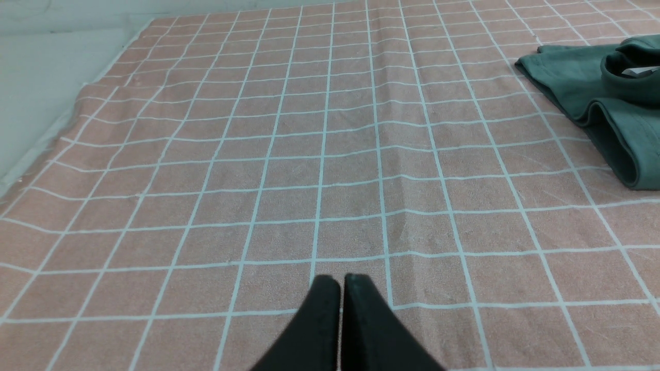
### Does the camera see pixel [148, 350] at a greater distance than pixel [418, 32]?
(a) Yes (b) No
(b)

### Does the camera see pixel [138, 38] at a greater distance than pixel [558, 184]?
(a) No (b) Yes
(b)

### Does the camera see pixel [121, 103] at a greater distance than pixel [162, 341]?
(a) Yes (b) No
(a)

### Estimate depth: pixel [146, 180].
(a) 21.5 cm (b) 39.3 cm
(b)

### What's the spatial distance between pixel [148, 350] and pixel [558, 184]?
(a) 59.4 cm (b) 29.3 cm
(b)

